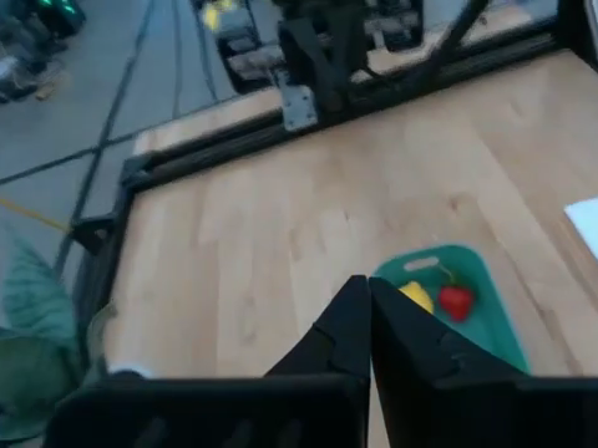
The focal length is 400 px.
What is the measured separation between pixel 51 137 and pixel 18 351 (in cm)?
310.2

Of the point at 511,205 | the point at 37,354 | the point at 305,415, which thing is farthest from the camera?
the point at 511,205

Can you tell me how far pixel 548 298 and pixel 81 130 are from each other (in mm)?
3057

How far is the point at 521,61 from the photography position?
58.1cm

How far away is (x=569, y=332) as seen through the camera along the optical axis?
1.106 feet

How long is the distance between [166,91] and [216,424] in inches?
118.38

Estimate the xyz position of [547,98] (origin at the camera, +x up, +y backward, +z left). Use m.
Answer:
(0.171, -0.520, -0.339)

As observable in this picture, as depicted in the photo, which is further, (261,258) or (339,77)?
(261,258)

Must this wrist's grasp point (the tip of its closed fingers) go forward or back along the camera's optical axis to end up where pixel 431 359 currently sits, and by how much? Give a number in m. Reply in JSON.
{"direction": "back", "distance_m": 0.046}

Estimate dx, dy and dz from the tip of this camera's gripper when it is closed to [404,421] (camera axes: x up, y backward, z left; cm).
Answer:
(-1.6, 3.6, 0.1)

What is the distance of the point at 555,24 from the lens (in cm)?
57.0

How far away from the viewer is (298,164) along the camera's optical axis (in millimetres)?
606

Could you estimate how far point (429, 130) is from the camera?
560 mm

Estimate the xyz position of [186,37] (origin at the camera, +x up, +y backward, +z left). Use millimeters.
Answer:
(1454, -3238, 872)

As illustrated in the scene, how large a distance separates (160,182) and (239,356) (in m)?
0.361

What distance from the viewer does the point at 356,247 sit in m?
0.478

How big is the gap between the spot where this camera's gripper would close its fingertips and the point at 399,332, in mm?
35

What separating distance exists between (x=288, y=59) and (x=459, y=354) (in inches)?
13.40

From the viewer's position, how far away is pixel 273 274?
495mm

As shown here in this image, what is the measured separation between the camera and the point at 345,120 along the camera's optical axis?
634mm

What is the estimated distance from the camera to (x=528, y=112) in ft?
1.695

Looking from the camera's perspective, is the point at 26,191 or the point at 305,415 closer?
the point at 305,415

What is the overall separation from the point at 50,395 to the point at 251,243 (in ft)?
0.926

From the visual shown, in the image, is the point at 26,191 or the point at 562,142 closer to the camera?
the point at 562,142

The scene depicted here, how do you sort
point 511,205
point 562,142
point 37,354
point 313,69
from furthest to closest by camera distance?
point 562,142
point 511,205
point 313,69
point 37,354

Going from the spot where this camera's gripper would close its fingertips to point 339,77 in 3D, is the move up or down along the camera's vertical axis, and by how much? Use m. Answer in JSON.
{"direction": "up", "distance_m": 0.136}

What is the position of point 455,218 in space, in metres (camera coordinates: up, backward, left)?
(0.007, -0.454, -0.181)
